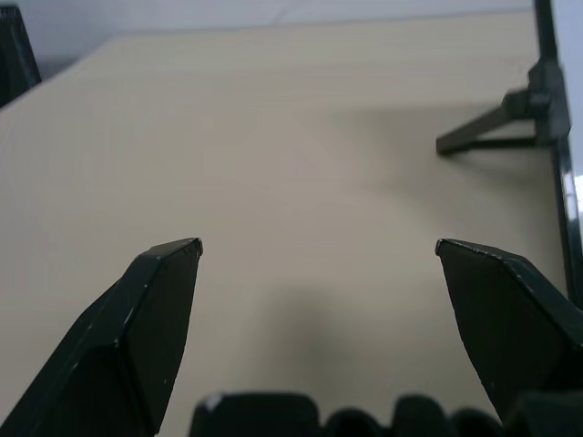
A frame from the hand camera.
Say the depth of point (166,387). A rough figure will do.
I'd estimate 3in.

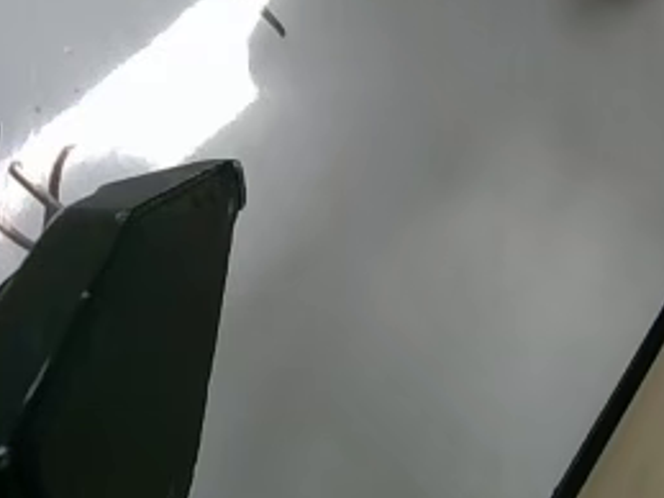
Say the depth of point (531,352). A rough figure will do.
I'd estimate 9in.

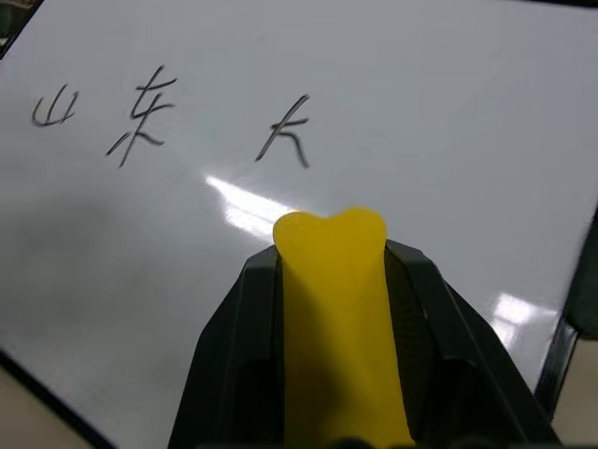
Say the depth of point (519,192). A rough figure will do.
I'd estimate 4in.

